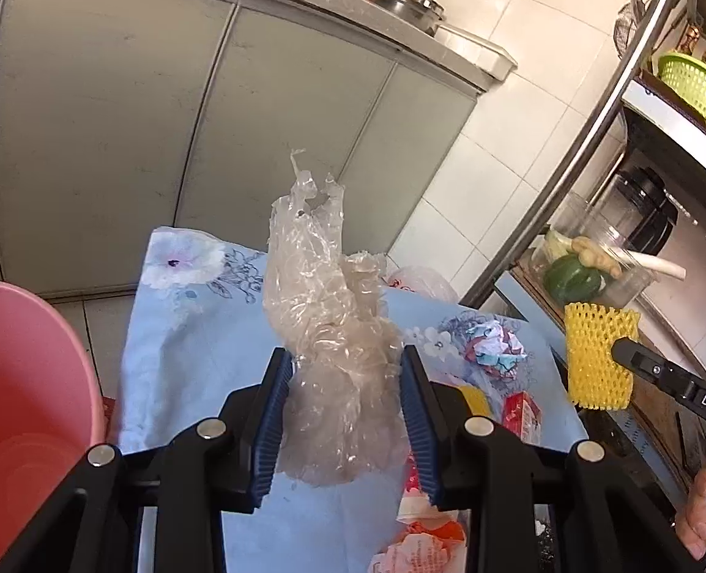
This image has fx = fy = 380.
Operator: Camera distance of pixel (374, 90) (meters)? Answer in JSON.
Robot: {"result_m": 0.765}
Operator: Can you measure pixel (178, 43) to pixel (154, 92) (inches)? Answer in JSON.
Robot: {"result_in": 3.6}
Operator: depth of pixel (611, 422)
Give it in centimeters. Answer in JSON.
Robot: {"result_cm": 49.2}
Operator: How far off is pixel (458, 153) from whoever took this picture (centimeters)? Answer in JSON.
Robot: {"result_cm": 107.1}
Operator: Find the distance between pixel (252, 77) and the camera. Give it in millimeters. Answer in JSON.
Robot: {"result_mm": 588}
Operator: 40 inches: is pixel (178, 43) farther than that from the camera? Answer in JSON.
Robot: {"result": false}
